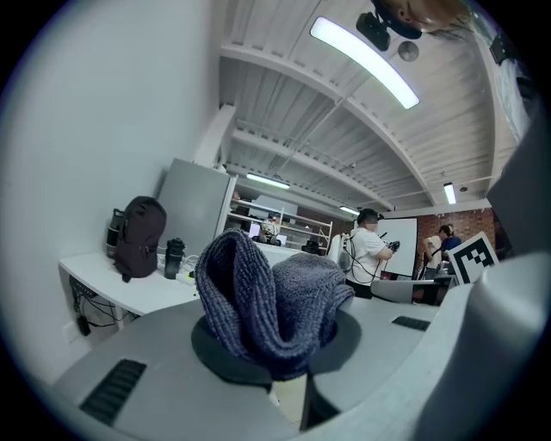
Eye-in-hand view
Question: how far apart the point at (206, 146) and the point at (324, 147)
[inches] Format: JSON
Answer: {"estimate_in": 82.6}

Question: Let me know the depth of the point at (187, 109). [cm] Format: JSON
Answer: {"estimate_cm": 82.7}

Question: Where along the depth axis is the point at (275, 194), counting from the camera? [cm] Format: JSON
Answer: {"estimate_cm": 434.0}

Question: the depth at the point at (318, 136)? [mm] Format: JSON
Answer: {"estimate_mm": 2030}

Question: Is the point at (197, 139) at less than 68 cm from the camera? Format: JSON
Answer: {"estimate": false}

